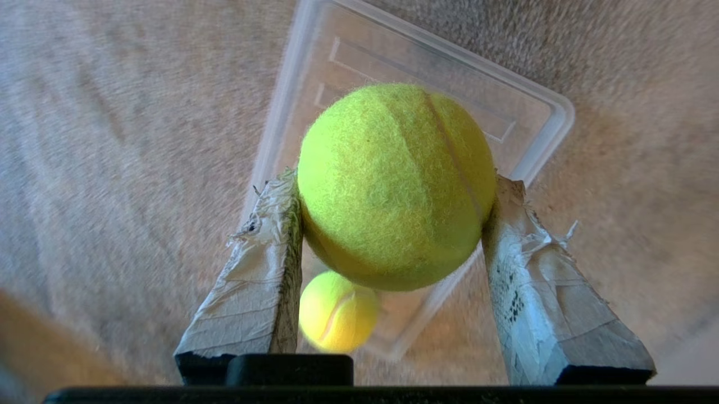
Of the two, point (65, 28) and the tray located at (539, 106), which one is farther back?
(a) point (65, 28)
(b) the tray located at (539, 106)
(a) point (65, 28)

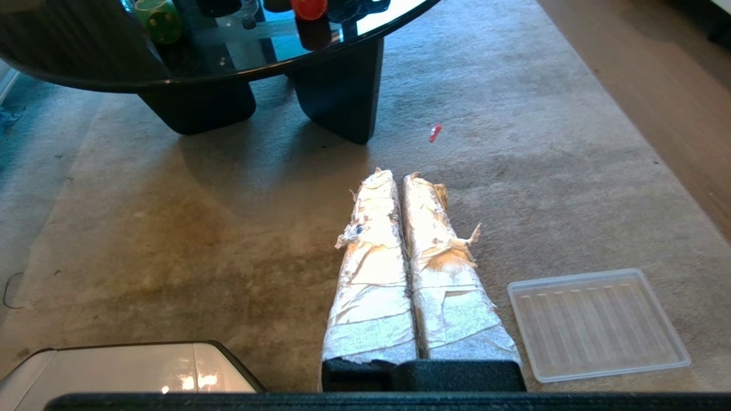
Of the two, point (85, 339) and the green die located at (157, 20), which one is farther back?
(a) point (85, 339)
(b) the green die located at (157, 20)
(a) point (85, 339)

